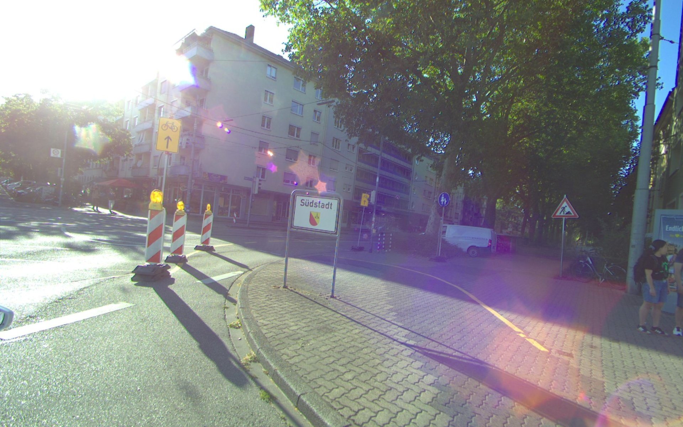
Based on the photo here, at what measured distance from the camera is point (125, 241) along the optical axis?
1115cm

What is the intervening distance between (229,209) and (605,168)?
104 feet

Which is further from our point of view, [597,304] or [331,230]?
[597,304]

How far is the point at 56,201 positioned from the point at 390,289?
115ft

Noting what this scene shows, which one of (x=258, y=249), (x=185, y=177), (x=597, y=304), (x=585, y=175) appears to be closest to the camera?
(x=597, y=304)

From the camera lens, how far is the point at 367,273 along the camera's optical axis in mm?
9753

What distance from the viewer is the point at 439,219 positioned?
2007 centimetres

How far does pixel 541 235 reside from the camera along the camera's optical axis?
58655mm

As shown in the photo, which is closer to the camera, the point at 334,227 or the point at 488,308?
the point at 334,227

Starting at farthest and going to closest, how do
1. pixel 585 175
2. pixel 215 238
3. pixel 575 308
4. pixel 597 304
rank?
pixel 585 175 > pixel 215 238 > pixel 597 304 > pixel 575 308

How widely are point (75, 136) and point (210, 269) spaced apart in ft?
97.7

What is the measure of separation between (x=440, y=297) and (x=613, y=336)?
2.97 meters

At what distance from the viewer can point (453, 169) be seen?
774 inches

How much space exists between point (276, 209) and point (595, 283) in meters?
36.1

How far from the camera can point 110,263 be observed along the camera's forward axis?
7.70 m

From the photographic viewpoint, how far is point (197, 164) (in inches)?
1216

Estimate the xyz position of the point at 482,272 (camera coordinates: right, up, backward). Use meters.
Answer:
(5.16, -1.77, -12.96)

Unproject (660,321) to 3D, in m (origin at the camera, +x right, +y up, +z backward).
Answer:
(5.68, -1.69, -6.28)

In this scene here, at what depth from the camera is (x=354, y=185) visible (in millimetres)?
51807

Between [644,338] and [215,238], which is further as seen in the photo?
[215,238]

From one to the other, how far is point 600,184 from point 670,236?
453 inches

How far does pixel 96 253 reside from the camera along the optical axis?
8.63 m

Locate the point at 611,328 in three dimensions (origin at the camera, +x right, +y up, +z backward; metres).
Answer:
(4.84, -1.83, -6.32)
